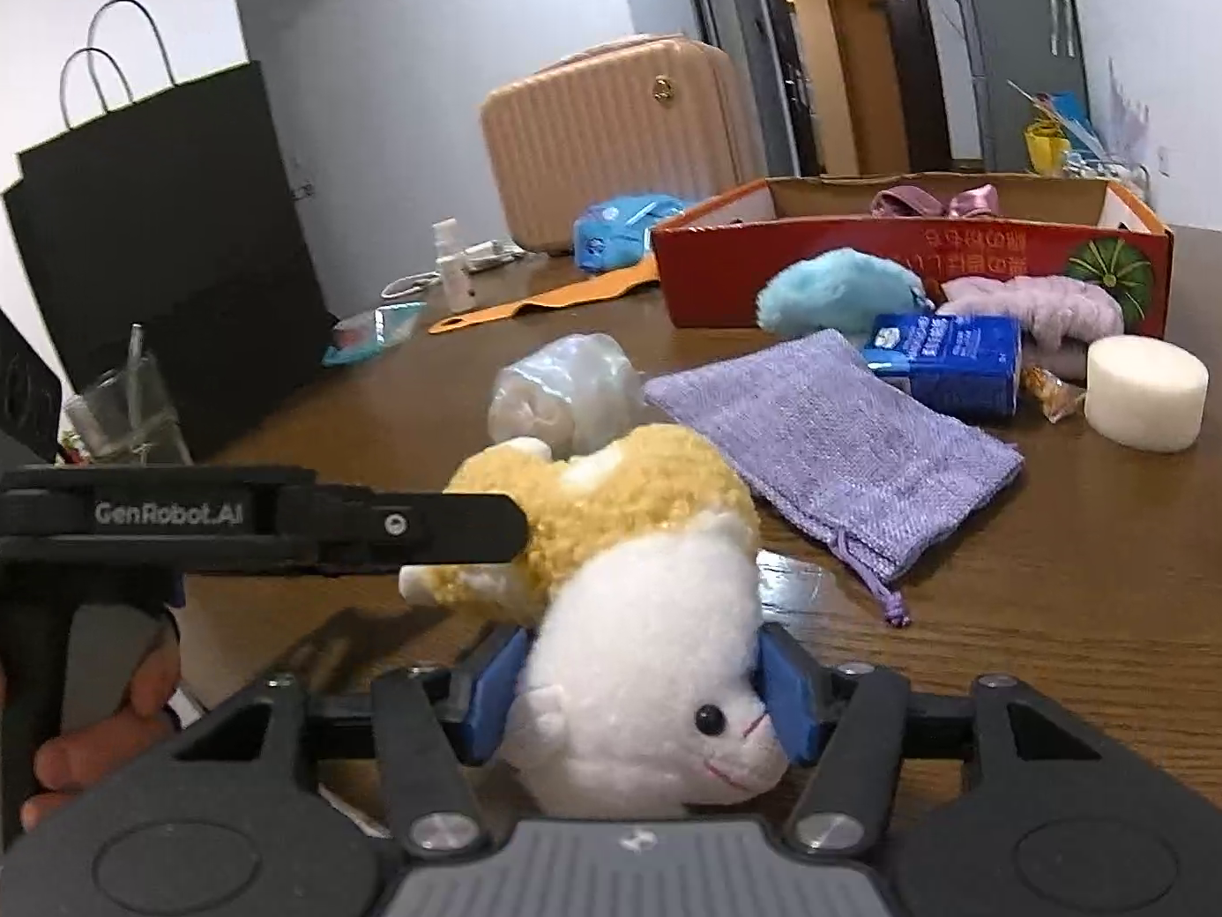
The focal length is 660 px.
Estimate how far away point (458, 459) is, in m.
0.34
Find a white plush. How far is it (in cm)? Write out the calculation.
Location: (645, 638)
Opposite edges: (519, 692), (755, 656)
Size in the image = sqrt((755 - 519)^2 + (692 - 656)^2) = 239 px
True size ≈ 4.5 cm
Depth = focal length * true size / size in the image = 660 * 4.5 / 239 = 12.4 cm
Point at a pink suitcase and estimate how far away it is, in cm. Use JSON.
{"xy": [645, 113], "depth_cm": 63.1}
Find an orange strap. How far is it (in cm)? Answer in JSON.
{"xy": [616, 284], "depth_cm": 56.7}
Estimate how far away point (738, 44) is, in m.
3.48
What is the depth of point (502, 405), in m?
0.27
